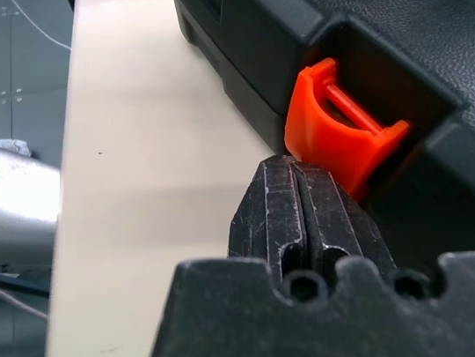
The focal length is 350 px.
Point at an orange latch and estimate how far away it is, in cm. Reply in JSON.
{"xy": [340, 130], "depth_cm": 8.1}
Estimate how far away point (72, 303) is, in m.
0.090
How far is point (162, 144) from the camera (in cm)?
12.6
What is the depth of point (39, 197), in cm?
26.7
